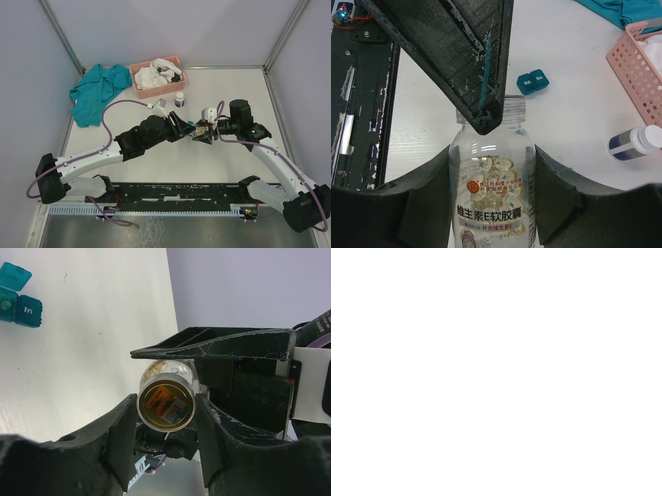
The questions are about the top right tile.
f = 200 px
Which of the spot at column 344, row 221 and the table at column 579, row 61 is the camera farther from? The table at column 579, row 61
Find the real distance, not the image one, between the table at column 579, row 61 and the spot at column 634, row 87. 12.9 cm
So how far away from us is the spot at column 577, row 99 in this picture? 43.0 cm
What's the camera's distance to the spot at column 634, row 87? 43.7 cm
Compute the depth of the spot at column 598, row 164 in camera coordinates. 38.3 cm
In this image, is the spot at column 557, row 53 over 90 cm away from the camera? No
